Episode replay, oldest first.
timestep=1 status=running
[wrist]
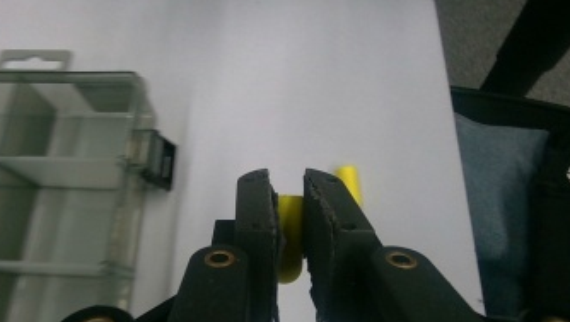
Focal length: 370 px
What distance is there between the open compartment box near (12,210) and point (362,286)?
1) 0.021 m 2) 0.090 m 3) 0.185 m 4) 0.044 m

3

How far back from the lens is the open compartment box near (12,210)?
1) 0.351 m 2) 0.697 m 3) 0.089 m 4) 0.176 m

4

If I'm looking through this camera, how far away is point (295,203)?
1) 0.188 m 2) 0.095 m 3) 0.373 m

2

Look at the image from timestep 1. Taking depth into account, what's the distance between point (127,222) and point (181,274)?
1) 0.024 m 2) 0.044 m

2

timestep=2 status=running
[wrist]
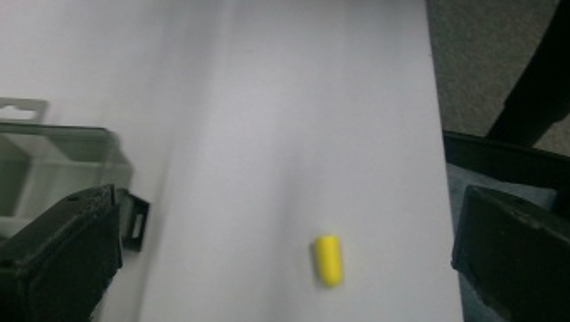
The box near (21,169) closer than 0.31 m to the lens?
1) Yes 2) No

1

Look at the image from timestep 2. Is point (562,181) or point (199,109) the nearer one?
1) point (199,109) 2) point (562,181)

1

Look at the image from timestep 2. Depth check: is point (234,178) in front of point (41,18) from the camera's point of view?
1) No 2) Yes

2

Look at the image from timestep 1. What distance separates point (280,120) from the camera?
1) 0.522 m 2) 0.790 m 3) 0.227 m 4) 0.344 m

3

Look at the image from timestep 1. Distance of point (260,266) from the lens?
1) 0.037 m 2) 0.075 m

2

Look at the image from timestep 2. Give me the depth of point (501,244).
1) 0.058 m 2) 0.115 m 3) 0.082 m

3

